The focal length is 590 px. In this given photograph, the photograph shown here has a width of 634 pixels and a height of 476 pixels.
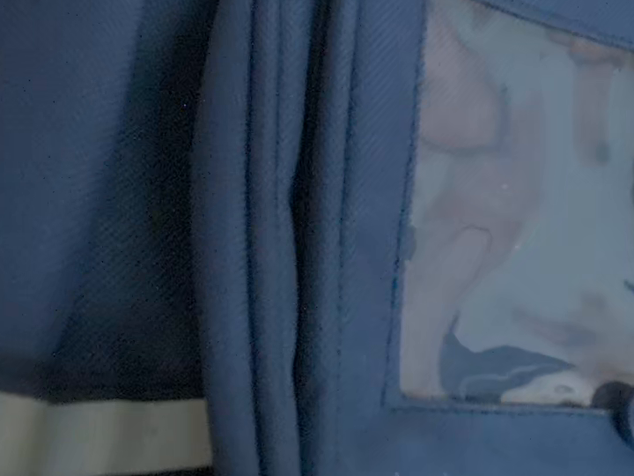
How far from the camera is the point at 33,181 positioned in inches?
3.19

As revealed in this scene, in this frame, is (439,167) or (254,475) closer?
(254,475)

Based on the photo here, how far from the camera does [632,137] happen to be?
0.14 metres

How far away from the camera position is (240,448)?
0.08m

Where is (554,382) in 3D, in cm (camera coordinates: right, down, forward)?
(4.6, 2.6, 11.9)

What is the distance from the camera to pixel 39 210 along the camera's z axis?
0.266 feet

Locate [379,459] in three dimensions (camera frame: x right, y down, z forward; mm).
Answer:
(10, 33, 95)

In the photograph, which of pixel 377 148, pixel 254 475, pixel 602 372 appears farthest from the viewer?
pixel 602 372

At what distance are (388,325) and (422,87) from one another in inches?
1.67

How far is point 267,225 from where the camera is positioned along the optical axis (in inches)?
3.45

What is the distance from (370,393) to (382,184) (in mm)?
33

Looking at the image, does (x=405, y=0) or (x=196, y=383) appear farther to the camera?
(x=405, y=0)

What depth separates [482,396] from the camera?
11.0 centimetres

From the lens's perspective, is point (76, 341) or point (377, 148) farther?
point (377, 148)

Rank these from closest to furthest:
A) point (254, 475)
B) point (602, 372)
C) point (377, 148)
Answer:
point (254, 475)
point (377, 148)
point (602, 372)

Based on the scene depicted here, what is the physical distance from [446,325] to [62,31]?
3.09 inches

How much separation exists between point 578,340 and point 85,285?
9.6 cm

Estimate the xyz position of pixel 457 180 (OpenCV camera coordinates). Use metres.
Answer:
(0.027, -0.010, 0.114)

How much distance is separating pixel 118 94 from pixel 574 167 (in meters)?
0.10

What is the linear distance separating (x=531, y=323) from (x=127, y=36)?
0.293ft

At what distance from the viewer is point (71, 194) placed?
0.08 metres

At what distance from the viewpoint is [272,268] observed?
0.284 feet

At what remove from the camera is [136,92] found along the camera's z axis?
0.301ft
